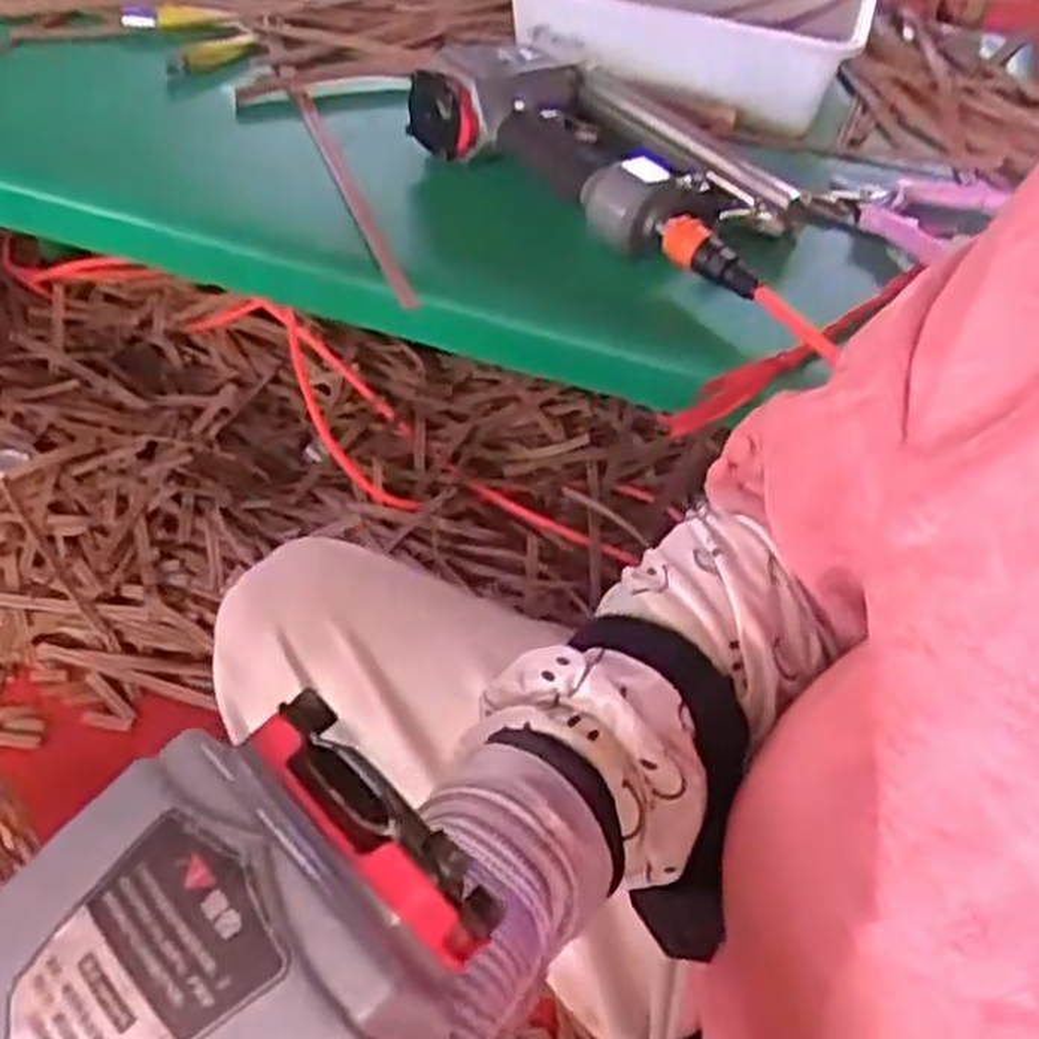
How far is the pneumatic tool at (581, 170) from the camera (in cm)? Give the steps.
Edges: (408, 101), (757, 280)
Physical size across the view ≈ 25.0 cm
Size in the image = √((757 - 408)² + (280 - 101)²) = 392 px
Focal length ≈ 1020 px
Distance from the camera = focal length × physical size / size in the image = 1020 × 25.0 / 392 = 65.1 cm
